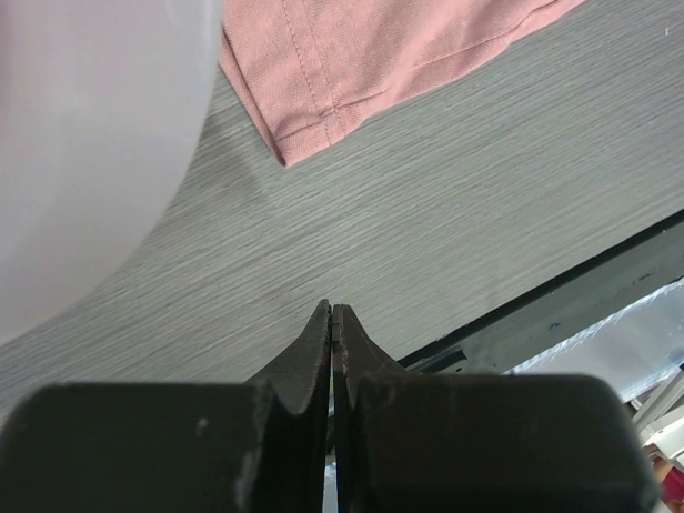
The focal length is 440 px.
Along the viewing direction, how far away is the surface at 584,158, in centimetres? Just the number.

24.4

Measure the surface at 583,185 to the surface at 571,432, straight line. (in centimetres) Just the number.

27.1

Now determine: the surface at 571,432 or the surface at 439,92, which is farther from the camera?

surface at 439,92

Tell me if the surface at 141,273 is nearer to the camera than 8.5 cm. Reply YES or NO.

NO.

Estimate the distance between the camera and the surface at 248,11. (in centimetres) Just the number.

12.7

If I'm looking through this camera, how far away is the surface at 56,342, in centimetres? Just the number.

18.7

